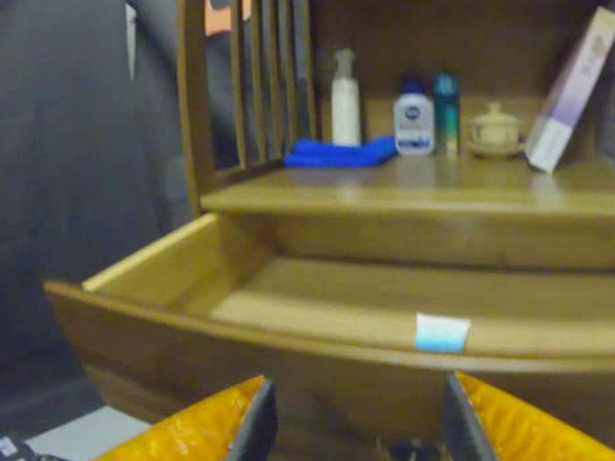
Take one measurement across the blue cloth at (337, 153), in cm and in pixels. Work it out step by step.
True size: about 16.2 cm
Endpoints: (286, 155), (397, 151)
Size in pixels = sqrt((397 - 286)^2 + (155 - 151)^2) = 111 px
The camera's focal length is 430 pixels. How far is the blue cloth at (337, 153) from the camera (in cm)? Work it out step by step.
Depth = focal length * true size / size in pixels = 430 * 16.2 / 111 = 62.8 cm
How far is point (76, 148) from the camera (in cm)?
89.0
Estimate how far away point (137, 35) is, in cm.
103.2
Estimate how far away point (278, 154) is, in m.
0.605
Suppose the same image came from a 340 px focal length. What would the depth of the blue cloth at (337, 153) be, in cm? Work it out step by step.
Depth = focal length * true size / size in pixels = 340 * 16.2 / 111 = 49.6 cm
